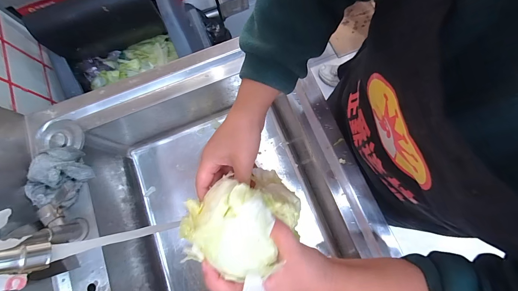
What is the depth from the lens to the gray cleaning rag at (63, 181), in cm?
47.1
